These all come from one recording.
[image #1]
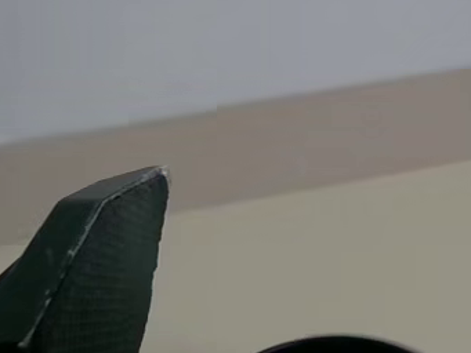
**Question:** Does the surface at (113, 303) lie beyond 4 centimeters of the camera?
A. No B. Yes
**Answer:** B

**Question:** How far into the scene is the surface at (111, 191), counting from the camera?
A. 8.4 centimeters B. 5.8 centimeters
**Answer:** A

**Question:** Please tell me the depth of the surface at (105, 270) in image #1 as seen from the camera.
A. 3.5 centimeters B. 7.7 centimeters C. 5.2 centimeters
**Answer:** B

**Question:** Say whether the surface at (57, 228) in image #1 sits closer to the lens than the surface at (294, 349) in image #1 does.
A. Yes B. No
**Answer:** A

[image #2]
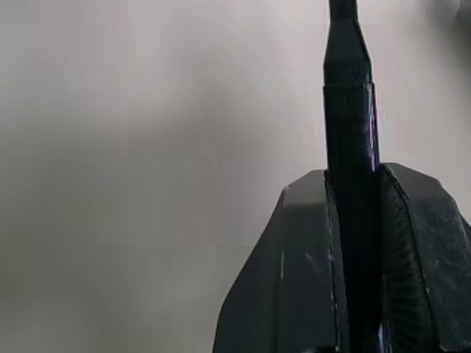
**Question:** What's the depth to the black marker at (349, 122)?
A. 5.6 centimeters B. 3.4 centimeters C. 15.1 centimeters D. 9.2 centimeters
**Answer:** D

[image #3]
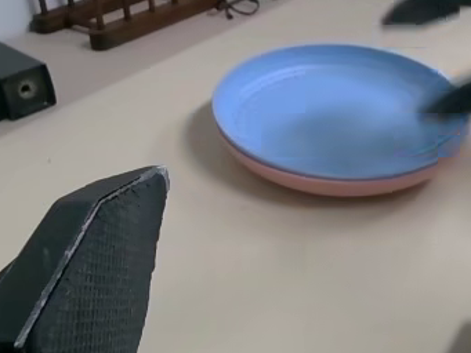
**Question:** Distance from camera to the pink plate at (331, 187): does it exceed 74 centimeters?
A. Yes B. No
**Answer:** B

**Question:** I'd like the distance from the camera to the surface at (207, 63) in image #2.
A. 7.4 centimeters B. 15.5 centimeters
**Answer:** B

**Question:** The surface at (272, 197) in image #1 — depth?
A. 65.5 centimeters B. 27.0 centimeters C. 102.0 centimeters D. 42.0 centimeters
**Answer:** D

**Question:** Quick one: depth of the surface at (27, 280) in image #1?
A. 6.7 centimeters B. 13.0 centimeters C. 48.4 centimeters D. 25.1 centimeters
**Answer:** A

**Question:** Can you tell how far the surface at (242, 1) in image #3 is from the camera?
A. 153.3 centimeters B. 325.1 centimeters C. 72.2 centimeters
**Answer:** C

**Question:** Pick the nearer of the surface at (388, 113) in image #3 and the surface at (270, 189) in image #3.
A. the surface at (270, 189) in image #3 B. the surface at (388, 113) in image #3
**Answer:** A

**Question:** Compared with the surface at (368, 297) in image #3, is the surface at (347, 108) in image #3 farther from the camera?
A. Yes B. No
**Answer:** A

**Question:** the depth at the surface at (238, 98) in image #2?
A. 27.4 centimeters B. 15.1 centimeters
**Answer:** B

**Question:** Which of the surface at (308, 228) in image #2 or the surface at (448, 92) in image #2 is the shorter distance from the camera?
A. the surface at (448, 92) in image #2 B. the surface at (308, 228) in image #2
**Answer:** B

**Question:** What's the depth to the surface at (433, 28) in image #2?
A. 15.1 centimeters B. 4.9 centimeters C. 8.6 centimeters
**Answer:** A

